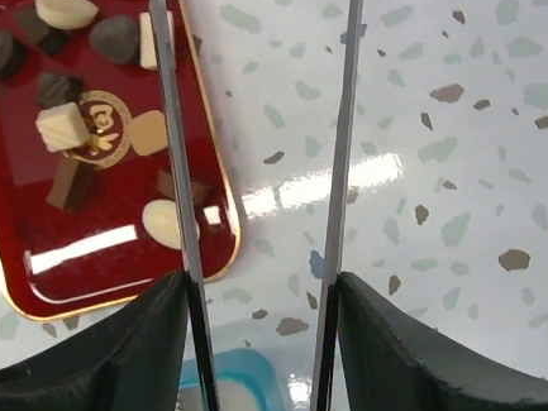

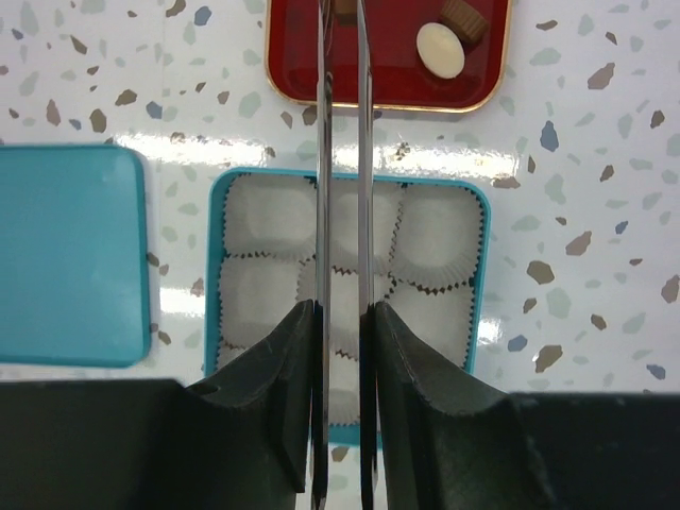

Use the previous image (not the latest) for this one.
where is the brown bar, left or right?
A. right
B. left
B
